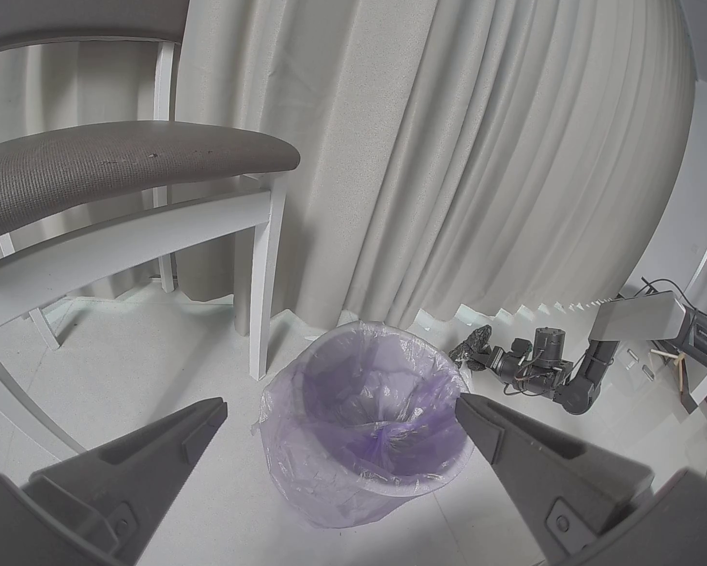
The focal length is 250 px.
closer one (the spot at pixel x=491, y=137, the spot at pixel x=314, y=411):
spot at pixel x=314, y=411
nearer item, the spot at pixel x=518, y=191 vs the spot at pixel x=130, y=366:
spot at pixel x=130, y=366
lens-to-spot at pixel x=468, y=249 distance (mm):
687
the spot at pixel x=314, y=411 ↔ the spot at pixel x=372, y=155 distance (mm):
412
the spot at pixel x=345, y=481 camera range (mm):
188
the spot at pixel x=372, y=155 z distance from camera (mm):
420
